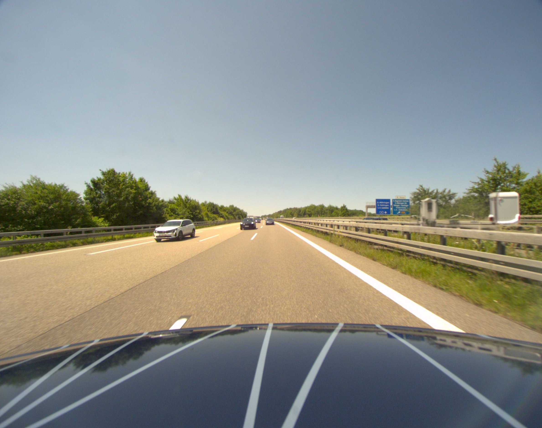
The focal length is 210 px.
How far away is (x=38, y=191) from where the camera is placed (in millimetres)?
15103

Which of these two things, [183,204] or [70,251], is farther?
[183,204]

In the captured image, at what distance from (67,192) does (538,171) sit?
46.4 meters

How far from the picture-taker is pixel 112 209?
21.8 metres

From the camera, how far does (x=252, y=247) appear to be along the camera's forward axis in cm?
1154

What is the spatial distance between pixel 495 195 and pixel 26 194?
101 ft

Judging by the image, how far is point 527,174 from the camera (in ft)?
73.8

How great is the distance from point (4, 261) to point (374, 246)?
16844 mm

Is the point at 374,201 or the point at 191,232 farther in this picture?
the point at 374,201

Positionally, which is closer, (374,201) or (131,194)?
(131,194)

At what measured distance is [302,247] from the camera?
10887 mm

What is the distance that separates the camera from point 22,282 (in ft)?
19.8

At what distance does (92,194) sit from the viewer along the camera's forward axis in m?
21.2

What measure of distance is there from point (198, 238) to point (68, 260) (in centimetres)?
876

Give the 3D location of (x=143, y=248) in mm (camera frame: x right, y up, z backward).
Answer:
(-8057, -2151, -13034)

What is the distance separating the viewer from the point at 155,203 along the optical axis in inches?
1166

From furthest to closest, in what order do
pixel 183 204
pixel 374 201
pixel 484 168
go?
pixel 374 201 > pixel 183 204 > pixel 484 168

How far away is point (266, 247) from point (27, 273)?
933 centimetres

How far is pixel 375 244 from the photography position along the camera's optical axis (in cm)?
799

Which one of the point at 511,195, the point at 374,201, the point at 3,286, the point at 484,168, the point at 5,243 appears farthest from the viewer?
the point at 374,201

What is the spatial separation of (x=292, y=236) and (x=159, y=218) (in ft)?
76.3

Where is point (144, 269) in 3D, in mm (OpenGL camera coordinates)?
(-4419, -1949, -7174)

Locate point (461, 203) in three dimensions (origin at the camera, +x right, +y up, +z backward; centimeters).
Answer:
(1323, 71, -1444)
